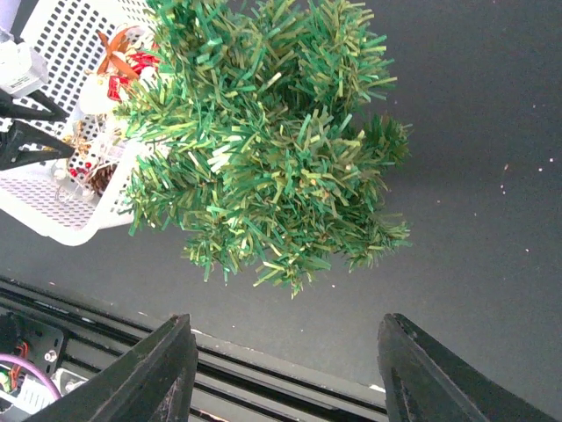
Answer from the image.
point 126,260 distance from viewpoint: 0.471 m
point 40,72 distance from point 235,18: 0.308 m
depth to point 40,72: 0.350 m
